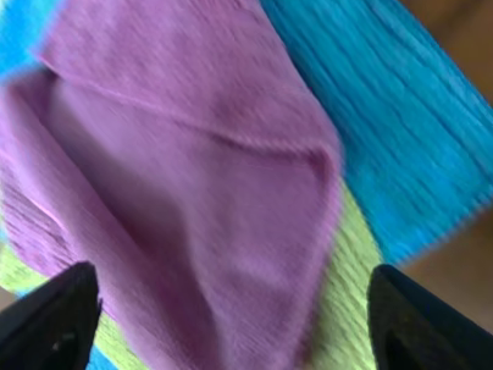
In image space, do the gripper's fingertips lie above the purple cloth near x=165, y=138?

No.

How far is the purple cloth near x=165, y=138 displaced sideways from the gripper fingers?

2.6 centimeters to the left.

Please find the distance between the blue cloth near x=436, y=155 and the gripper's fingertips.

That's about 7.0 centimeters.

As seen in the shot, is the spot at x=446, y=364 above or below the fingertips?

The spot at x=446, y=364 appears below the fingertips in the shot.

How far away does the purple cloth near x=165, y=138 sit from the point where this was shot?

Approximately 15.8 centimeters.

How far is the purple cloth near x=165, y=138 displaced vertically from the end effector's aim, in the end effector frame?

Should be 0.9 centimeters up.

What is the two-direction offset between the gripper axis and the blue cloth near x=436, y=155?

You'd move 5.9 centimeters to the right and 2.2 centimeters up.

